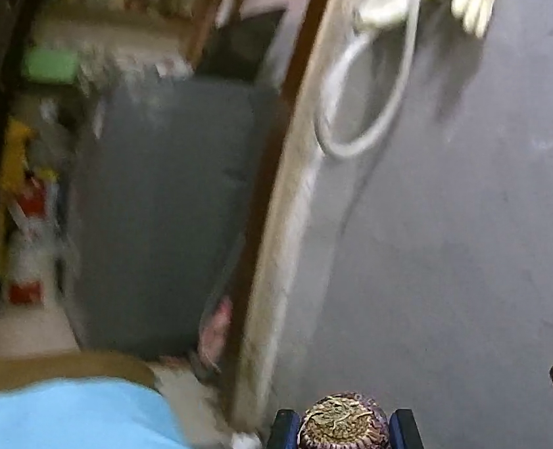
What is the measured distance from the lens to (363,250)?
2.698ft

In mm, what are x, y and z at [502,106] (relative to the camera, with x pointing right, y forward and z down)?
(362, 583, -218)

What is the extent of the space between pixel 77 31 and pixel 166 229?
123.1 cm

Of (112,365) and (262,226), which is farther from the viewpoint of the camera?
(262,226)

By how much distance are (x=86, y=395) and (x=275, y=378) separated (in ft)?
2.523

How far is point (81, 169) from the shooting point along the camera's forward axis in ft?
3.805

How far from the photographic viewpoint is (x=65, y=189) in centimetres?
144.6

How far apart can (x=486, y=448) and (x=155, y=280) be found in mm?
938

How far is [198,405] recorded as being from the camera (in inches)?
40.26

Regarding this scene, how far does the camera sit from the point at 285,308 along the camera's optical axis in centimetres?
88.8

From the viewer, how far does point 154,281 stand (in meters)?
1.118

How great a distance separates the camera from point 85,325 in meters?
1.048

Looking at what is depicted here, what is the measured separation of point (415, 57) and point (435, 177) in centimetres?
27.8

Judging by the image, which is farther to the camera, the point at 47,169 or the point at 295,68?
the point at 47,169

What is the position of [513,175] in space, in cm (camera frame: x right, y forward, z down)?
(36.4, 55.7, -9.5)

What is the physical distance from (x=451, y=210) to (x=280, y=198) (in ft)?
1.168

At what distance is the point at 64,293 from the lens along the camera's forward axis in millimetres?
1378

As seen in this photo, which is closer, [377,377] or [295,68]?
[377,377]

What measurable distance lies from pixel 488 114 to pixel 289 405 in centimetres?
82.2

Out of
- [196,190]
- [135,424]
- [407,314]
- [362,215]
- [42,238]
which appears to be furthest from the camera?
[42,238]

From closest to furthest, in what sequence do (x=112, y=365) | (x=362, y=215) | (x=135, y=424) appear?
1. (x=135, y=424)
2. (x=112, y=365)
3. (x=362, y=215)

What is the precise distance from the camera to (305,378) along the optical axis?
935 millimetres

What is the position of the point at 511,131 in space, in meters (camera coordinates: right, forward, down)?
(0.368, 0.568, -0.171)
